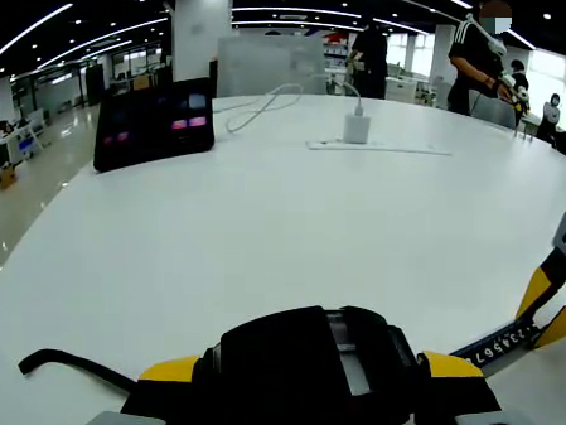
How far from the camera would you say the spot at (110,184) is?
The camera is 35.6 centimeters from the spot at (110,184).
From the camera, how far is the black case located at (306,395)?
6.5 centimeters or so.
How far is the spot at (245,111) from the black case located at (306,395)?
Close to 73.2 centimeters.
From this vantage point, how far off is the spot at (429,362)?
The camera is 7.5 centimeters from the spot at (429,362).
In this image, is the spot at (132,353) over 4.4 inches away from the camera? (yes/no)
yes
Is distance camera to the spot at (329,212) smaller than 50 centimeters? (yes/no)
yes
